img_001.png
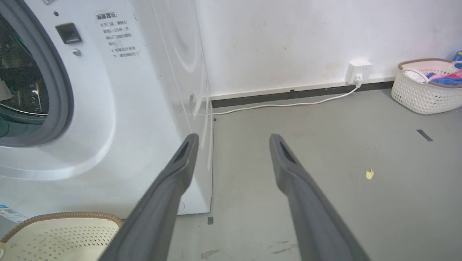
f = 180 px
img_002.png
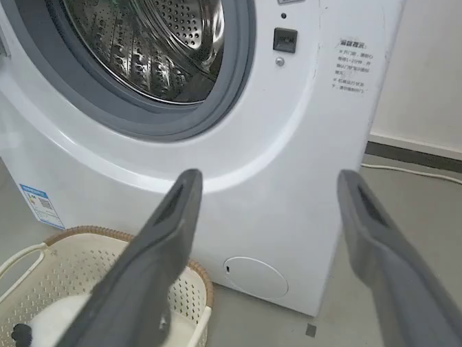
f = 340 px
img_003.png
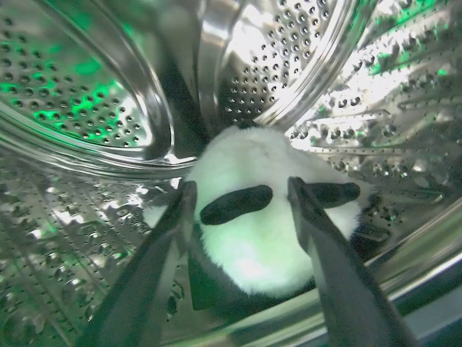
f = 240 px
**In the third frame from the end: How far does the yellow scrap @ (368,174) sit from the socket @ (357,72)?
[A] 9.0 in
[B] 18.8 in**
B

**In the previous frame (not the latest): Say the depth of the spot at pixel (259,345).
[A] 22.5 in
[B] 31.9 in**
A

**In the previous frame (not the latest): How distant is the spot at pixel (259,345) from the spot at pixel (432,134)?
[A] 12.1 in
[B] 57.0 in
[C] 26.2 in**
C

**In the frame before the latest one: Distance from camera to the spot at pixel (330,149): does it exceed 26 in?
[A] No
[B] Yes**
A

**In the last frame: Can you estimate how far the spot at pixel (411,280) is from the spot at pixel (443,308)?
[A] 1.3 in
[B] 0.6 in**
B

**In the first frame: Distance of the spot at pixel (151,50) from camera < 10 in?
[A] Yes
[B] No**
A

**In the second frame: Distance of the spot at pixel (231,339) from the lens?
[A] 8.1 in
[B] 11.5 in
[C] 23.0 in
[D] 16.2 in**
C

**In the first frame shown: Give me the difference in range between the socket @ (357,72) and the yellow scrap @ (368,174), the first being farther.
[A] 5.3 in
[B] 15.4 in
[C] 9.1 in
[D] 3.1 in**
C

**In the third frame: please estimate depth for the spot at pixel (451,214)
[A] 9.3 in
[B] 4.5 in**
B

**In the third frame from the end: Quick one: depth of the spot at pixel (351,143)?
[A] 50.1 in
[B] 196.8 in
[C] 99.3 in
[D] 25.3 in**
D

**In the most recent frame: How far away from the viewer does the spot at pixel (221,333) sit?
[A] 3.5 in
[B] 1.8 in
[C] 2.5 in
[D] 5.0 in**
D

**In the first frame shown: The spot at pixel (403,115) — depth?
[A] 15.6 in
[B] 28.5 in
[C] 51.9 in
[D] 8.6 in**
B

